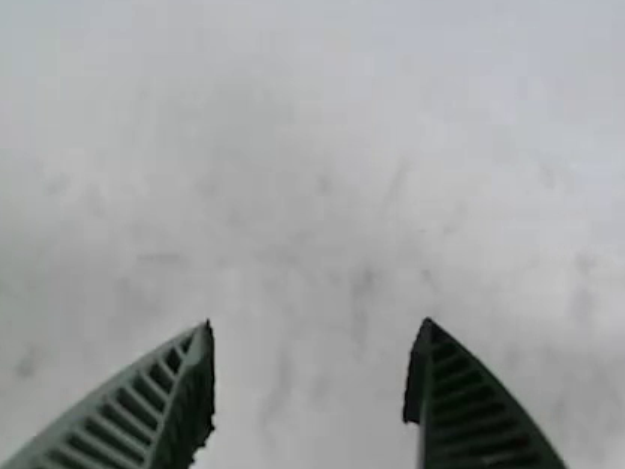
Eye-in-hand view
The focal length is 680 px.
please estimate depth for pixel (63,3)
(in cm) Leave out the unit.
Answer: 21.0
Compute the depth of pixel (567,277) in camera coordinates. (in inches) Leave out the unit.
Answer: 8.4
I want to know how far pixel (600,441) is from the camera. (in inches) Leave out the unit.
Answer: 8.0
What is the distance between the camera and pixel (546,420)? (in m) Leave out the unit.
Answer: 0.201
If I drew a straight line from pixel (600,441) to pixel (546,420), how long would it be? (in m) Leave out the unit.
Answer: 0.016
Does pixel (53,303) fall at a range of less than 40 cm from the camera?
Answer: Yes.
